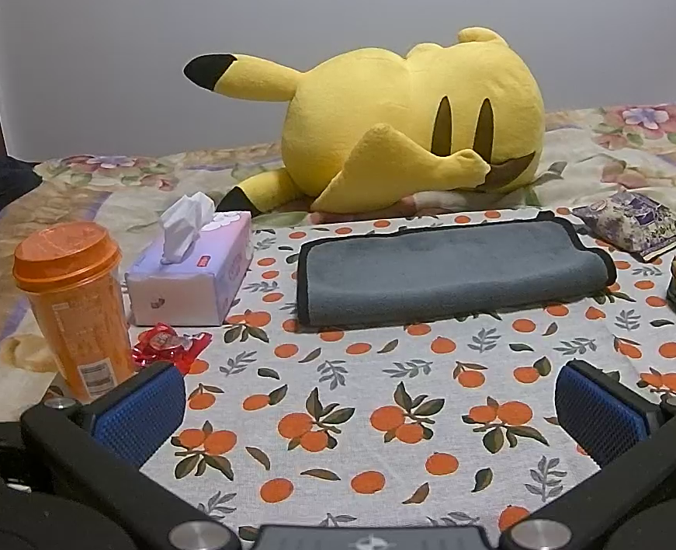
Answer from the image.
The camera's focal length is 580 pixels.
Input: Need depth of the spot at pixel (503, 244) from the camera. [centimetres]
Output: 61.6 centimetres
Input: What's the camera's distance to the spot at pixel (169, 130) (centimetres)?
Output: 185.3 centimetres
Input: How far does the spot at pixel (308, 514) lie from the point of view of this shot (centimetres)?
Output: 32.5 centimetres
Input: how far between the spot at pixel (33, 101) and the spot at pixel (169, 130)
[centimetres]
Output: 53.3 centimetres
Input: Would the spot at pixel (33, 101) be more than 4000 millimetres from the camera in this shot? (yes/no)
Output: no
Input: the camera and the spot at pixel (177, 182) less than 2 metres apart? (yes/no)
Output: yes
